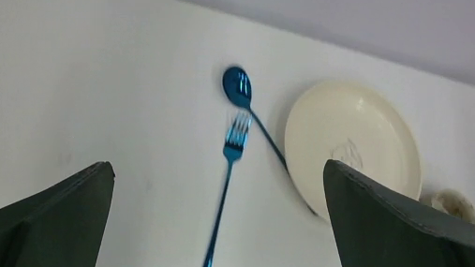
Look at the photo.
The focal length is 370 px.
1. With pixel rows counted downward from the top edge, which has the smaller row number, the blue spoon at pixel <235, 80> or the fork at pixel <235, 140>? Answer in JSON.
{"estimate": "the blue spoon"}
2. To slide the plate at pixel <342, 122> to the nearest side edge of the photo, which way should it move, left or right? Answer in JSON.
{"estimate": "right"}
